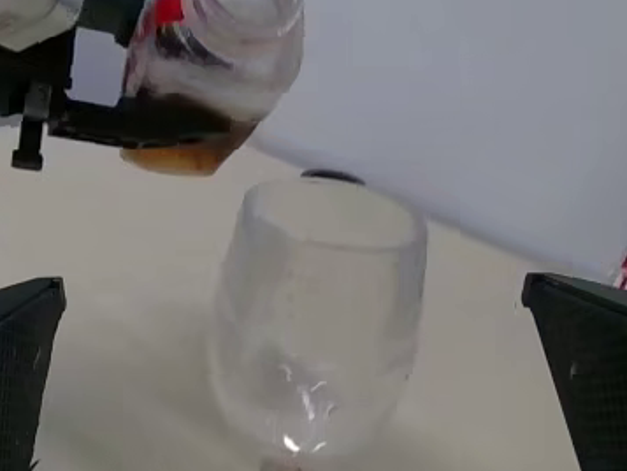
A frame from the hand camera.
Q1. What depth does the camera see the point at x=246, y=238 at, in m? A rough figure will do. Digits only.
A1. 0.21

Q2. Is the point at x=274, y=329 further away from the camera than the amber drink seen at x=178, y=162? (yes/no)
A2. no

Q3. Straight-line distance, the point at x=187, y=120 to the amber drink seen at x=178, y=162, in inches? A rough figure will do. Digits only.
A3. 1

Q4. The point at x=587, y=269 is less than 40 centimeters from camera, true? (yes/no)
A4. no

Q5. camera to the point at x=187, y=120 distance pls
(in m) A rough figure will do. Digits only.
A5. 0.27

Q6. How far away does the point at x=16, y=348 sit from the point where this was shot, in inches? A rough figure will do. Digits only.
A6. 3

